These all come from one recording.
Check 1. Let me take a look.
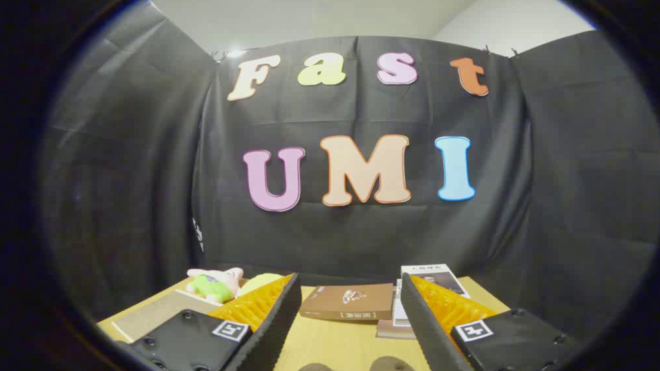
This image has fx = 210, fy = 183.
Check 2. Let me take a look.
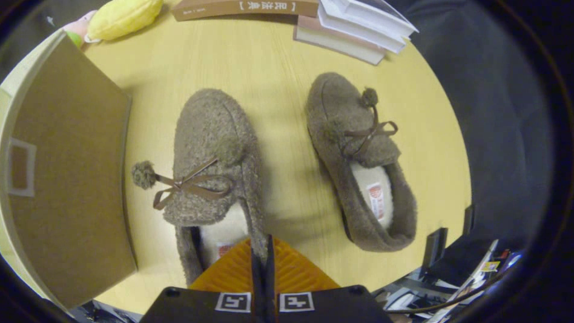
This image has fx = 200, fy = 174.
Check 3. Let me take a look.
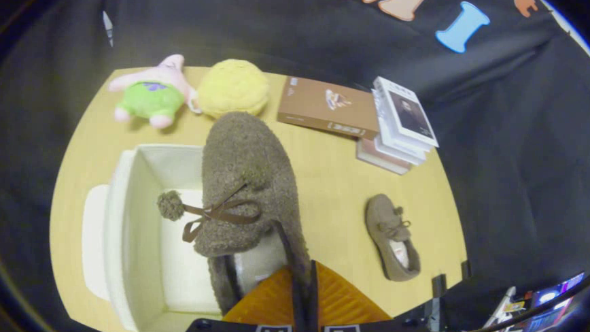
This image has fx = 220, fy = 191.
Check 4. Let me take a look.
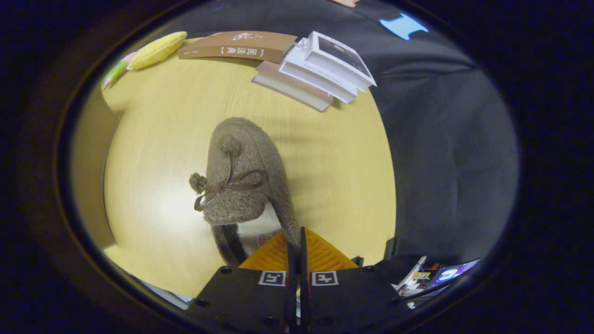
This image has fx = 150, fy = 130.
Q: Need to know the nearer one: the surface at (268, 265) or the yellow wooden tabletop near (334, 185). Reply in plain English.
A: The surface at (268, 265) is nearer.
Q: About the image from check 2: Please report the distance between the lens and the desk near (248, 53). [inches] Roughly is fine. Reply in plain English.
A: Around 10 inches.
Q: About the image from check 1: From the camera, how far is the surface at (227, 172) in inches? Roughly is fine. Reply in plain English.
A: 37 inches, roughly.
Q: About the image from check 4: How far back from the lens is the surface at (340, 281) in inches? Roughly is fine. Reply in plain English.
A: Around 2 inches.
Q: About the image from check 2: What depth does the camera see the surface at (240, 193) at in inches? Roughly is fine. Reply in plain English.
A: The surface at (240, 193) sits about 5 inches away.
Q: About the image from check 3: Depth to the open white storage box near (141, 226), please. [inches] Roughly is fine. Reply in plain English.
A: Its depth is about 10 inches.
